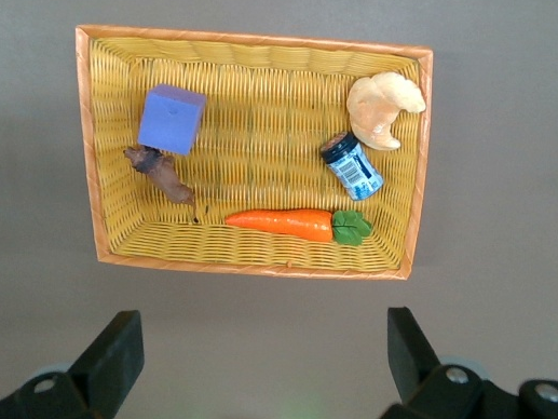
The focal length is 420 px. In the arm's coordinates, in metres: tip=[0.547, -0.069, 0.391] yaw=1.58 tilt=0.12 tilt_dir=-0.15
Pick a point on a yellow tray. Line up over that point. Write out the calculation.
Yellow tray: pixel (275, 90)
Spot straight below the gripper: (288, 138)
Gap right in the picture: about -0.015 m
Gap up in the picture: about 0.061 m
Picture right, in the arm's axes = (cos(yaw), sin(yaw)) = (cos(1.58), sin(1.58)) = (-0.009, 1.000)
Picture up, in the arm's axes = (-sin(yaw), cos(yaw)) = (-1.000, -0.009)
Move = gap right * picture right + gap up * picture up = -0.015 * (-0.009, 1.000) + 0.061 * (-1.000, -0.009) = (-0.061, -0.016) m
New position = tip + move = (0.547, -0.069) + (-0.061, -0.016) = (0.486, -0.085) m
Length of the move = sqrt((-0.061)^2 + (-0.016)^2) = 0.063 m
Lined up already (within 0.02 m)? 0.063 >= 0.02, so no
